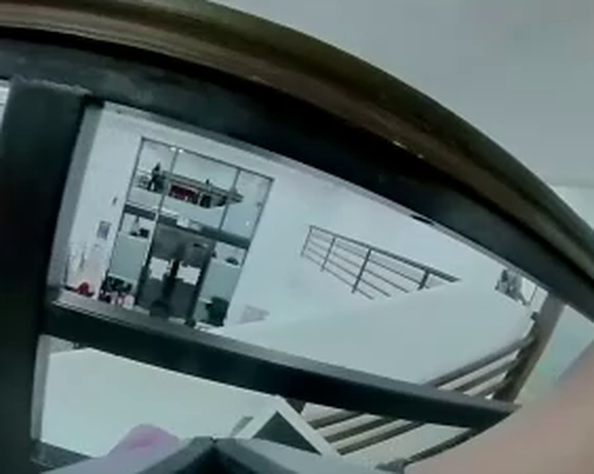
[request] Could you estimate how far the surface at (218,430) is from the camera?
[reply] 182.4 centimeters
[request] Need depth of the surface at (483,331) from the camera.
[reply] 232.6 centimeters
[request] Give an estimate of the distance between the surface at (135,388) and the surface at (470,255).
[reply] 378.5 centimeters
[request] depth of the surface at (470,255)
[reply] 376.8 centimeters
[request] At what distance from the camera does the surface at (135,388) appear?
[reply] 165.4 centimeters
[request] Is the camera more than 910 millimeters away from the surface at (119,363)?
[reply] yep
